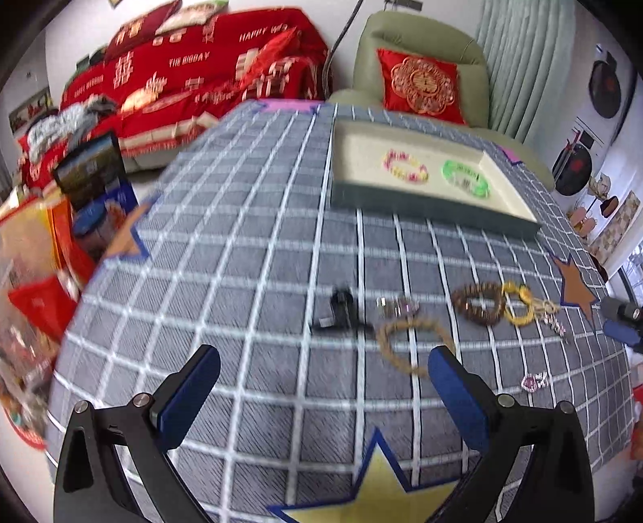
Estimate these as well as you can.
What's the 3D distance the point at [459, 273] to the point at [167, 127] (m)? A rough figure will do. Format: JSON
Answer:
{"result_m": 1.24}
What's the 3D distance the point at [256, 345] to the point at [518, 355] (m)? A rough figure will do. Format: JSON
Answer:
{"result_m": 0.22}
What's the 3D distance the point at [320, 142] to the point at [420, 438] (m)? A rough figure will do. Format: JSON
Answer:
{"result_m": 0.39}
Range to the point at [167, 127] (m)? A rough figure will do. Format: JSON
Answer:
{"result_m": 0.87}
